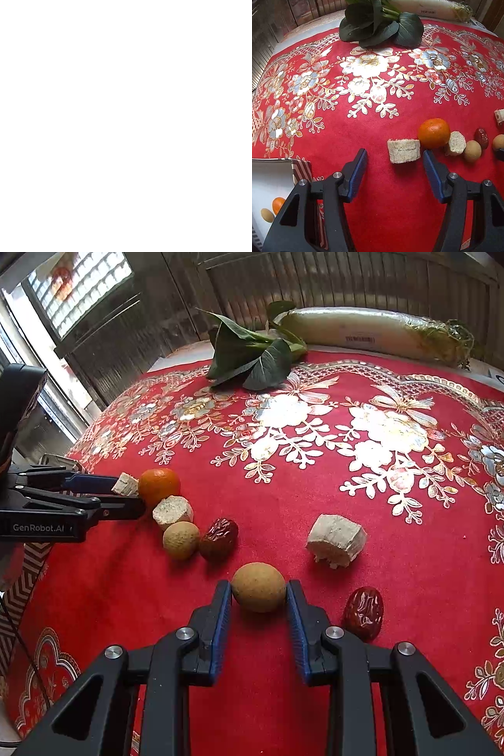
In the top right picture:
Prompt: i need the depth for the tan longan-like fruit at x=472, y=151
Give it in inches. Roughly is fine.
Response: approx. 5 in

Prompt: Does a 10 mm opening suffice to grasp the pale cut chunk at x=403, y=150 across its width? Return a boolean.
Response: false

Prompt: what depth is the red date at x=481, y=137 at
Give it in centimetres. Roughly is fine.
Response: approx. 13 cm

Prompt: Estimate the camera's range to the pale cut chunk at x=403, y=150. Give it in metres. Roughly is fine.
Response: approx. 0.10 m

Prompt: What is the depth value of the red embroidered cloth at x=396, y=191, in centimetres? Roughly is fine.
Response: approx. 12 cm

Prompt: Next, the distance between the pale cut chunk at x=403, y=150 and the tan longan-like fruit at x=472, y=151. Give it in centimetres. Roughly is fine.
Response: approx. 8 cm

